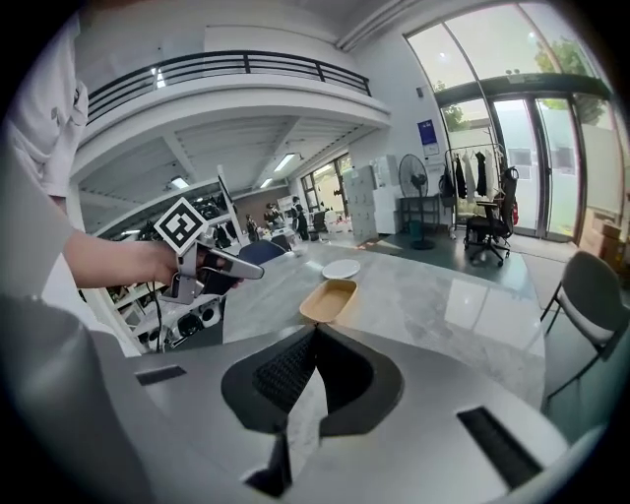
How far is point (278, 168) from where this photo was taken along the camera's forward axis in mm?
3909

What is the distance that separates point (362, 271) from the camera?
1.806 feet

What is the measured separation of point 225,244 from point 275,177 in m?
3.594

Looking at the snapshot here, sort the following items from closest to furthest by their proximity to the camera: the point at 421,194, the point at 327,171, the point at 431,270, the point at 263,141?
the point at 431,270
the point at 421,194
the point at 263,141
the point at 327,171

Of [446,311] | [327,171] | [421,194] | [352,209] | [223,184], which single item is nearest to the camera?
[446,311]

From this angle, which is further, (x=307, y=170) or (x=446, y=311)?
(x=307, y=170)

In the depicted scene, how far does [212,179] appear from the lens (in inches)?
52.73

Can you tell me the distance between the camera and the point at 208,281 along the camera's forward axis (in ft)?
0.716

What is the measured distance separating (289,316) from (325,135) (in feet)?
13.420

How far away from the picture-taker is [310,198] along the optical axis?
523.9cm

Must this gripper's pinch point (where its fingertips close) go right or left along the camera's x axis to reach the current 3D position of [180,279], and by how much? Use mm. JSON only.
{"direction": "left", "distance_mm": 202}

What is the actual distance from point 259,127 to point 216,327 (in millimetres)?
3207

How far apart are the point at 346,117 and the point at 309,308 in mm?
2956

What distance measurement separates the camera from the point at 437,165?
2.071 metres

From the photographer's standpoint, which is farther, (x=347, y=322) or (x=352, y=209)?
(x=352, y=209)

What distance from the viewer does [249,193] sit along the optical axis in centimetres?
468.6

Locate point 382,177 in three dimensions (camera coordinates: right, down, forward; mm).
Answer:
(1397, -1559, 2826)

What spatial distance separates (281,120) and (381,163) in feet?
7.004

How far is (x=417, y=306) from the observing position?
319 millimetres

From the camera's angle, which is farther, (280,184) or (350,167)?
(280,184)

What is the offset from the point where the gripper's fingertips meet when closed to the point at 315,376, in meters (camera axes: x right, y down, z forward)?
(0.005, 0.188, 0.128)

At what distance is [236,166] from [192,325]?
3.846 meters

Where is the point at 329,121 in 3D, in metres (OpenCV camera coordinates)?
(0.259, -2.668, 2.488)

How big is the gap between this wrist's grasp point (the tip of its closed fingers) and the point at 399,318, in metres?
0.307

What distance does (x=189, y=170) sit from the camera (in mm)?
2227

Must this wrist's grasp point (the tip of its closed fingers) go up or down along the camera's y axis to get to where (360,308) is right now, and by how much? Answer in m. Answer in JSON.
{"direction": "down", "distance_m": 0.103}

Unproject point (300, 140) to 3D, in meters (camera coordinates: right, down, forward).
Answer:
(-0.385, -2.679, 3.102)
